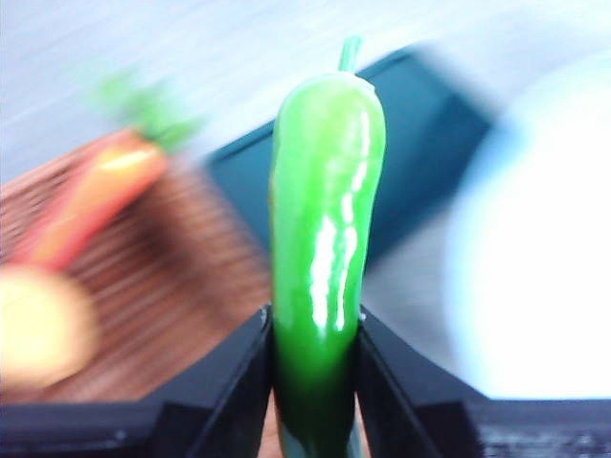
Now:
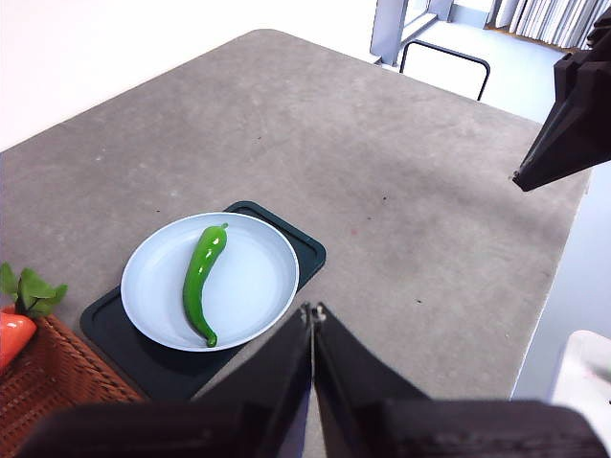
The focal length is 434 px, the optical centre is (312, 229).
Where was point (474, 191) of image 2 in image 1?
out of view
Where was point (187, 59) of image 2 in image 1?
out of view
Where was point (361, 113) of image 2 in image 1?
out of view
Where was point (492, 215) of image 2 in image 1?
out of view
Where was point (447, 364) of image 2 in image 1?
out of view
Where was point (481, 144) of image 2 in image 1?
out of view
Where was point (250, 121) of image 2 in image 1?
out of view
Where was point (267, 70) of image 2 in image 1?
out of view
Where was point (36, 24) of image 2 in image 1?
out of view
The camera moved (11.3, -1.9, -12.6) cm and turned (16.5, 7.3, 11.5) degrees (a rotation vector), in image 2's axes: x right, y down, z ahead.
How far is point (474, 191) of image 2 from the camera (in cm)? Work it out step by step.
Match in image 1: out of view, so can't triangulate
Depth by eye ≈ 68.8 cm
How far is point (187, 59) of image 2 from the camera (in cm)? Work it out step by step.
Match in image 1: out of view, so can't triangulate
Depth by eye ≈ 92.6 cm
